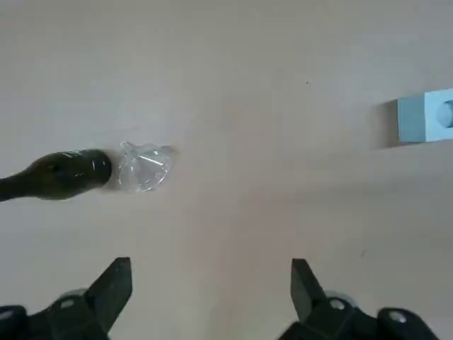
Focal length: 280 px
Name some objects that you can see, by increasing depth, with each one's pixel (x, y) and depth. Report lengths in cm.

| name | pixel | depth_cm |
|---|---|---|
| dark green glass bottle | [59, 176] | 45.4 |
| light blue box | [427, 116] | 49.4 |

